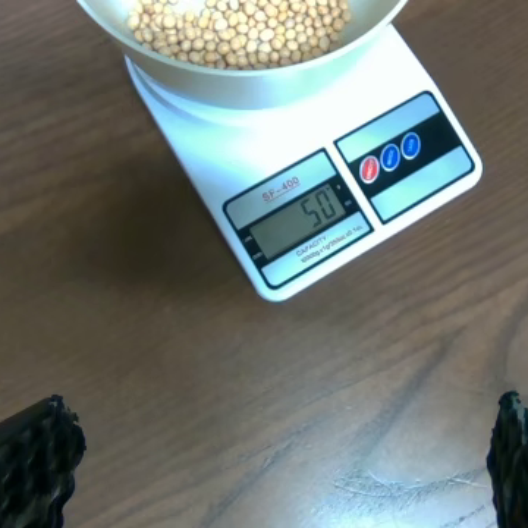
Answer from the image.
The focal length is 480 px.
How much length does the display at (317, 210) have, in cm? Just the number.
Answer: 5.3
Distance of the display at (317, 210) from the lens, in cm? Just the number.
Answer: 26.9
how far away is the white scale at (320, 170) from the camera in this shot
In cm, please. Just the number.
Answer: 27.1
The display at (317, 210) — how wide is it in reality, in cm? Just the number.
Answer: 2.1
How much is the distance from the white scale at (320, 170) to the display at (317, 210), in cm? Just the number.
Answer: 2.3
